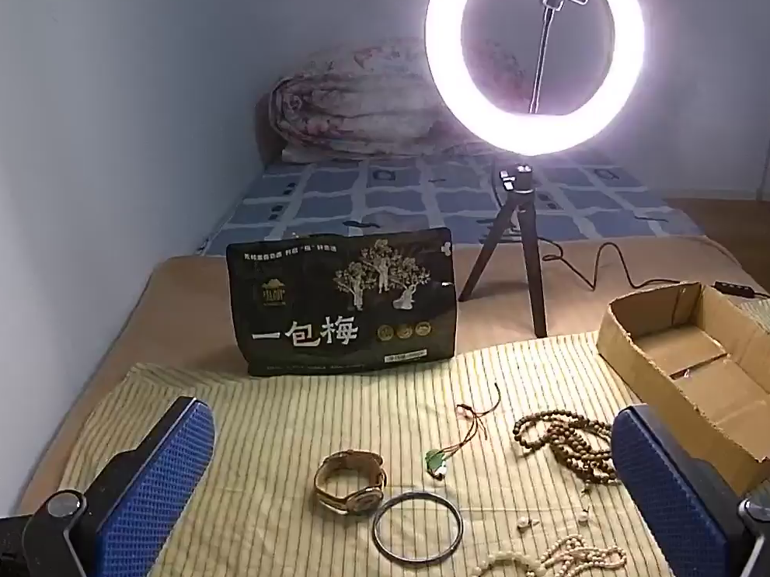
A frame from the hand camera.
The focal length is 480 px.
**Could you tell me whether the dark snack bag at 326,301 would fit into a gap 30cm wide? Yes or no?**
Yes

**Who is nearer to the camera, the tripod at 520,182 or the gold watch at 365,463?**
The gold watch

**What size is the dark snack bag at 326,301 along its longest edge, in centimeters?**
23cm

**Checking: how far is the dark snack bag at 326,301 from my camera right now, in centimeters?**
49cm

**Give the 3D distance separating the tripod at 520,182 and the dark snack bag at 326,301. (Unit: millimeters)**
254mm

